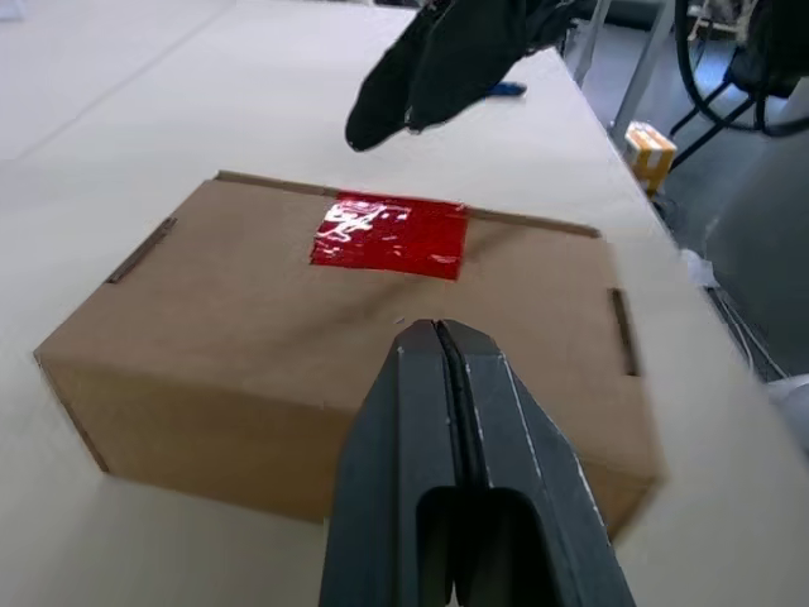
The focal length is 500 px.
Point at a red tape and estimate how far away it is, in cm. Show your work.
Pixel: (369, 230)
Edges: (320, 226), (462, 242)
Apparent size = √((462 − 320)² + (242 − 226)²) = 143 px
True size ≈ 4.8 cm
Depth = focal length × true size / apparent size = 500 × 4.8 / 143 = 16.8 cm
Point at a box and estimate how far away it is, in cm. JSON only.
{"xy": [215, 369], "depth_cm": 11.8}
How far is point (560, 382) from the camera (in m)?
0.119
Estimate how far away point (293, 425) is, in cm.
11.6
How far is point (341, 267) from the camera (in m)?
0.154
